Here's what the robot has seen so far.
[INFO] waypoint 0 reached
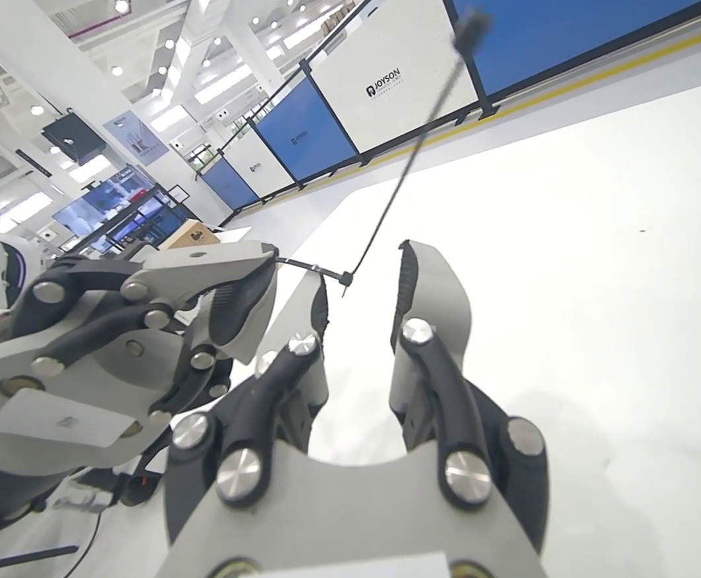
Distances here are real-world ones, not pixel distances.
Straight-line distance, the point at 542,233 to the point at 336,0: 6.9 metres.
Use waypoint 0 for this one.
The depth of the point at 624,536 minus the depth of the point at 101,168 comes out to -3.9 metres.
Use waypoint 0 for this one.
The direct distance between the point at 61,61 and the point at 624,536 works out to 4.8 metres.
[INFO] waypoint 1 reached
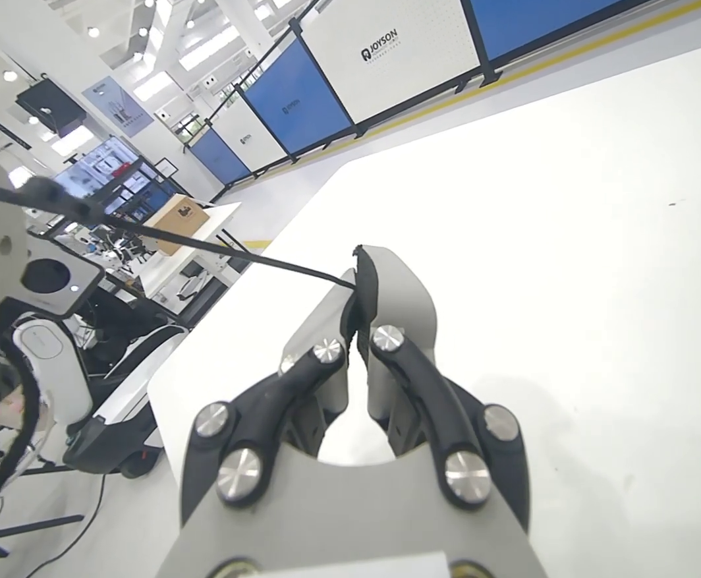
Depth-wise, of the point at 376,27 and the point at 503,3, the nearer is the point at 503,3.
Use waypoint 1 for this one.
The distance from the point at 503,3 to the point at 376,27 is 0.9 metres.
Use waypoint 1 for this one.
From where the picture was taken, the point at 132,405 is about 1.3 metres away.
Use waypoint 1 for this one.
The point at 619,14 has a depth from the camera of 1.4 metres.
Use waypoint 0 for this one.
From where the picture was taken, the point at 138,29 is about 4.0 metres away.
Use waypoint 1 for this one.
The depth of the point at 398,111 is 2.5 metres.
